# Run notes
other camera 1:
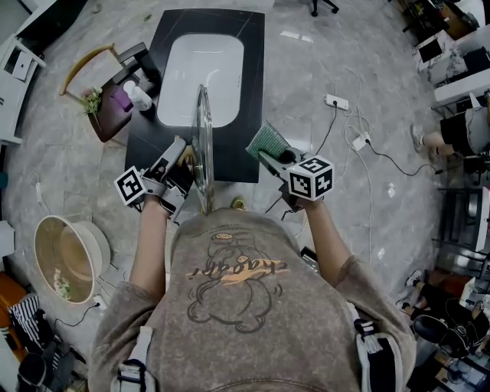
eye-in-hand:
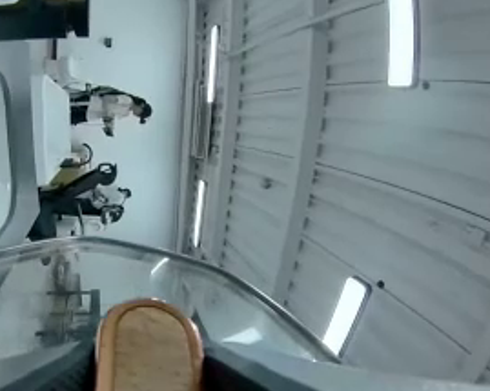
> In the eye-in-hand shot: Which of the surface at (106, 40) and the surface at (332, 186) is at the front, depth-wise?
The surface at (332, 186).
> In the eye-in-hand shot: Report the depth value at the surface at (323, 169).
Approx. 2.79 metres.
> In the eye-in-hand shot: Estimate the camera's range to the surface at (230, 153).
Approx. 4.38 metres.
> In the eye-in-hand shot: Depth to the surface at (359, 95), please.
Approx. 2.36 metres.
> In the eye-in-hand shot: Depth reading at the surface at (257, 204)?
Approx. 3.87 metres.
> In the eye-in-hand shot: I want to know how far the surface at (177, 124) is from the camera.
Approx. 5.05 metres.
